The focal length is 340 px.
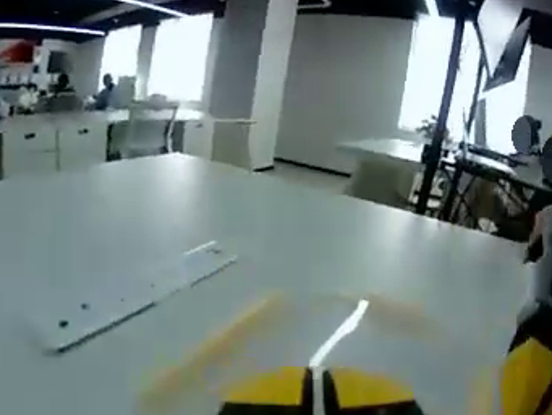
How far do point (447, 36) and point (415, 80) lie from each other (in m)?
0.86

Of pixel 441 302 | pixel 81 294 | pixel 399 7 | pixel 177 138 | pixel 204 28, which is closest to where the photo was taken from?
pixel 81 294

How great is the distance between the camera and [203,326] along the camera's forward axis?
299 millimetres

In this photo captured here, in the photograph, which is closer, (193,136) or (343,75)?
(193,136)

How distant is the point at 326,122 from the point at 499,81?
151.76 inches

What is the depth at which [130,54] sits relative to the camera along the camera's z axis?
5.89m

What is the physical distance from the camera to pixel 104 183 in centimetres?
68.9

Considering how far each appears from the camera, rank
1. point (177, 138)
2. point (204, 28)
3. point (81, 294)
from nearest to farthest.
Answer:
point (81, 294) → point (177, 138) → point (204, 28)

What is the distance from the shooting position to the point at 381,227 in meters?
0.64

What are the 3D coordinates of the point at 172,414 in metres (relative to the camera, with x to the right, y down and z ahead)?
(-0.075, 0.140, 0.196)

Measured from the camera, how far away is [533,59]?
11.682 ft

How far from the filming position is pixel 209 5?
5.03 m

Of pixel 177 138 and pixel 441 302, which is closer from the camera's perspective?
pixel 441 302

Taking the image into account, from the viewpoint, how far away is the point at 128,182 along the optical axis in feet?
2.38

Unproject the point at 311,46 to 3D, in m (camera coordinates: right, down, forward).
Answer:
(0.514, -2.561, 4.987)

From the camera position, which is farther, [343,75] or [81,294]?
[343,75]

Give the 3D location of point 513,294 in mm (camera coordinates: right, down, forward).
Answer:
(350, 130, 405)

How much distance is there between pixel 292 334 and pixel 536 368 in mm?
225

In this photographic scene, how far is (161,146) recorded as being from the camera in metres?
2.68

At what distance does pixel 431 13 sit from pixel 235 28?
8.816 feet

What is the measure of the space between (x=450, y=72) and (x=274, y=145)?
13.834ft

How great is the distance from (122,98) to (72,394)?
4364 millimetres

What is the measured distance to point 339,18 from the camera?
4.72 m
